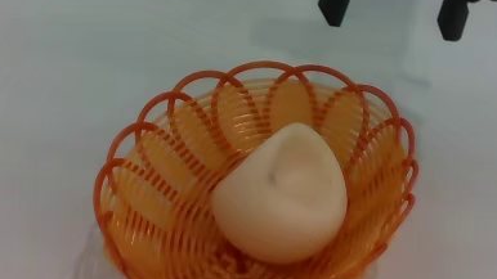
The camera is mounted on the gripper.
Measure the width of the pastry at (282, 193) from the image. 62 millimetres
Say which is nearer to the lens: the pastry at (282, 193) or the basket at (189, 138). The pastry
